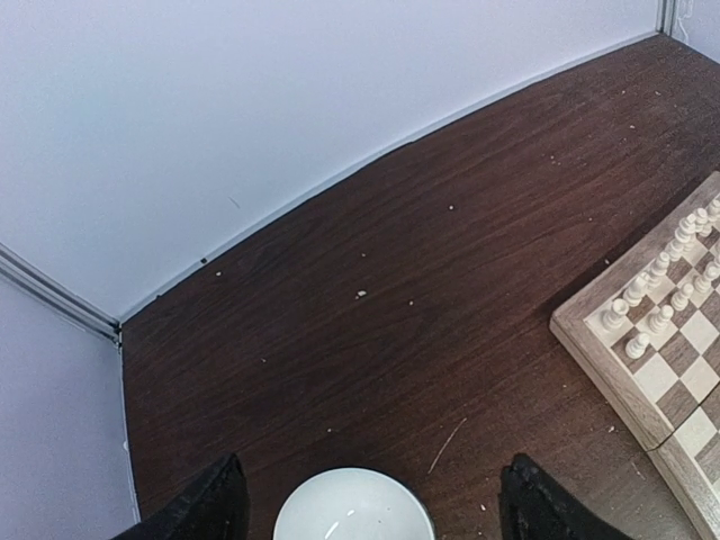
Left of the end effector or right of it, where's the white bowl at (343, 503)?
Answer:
Left
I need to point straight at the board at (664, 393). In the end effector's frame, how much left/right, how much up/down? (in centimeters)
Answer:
22.7 cm to the right and 8.5 cm down
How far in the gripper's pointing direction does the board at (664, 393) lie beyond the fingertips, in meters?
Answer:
0.109 m
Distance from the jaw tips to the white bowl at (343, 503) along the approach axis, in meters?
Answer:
0.101 m
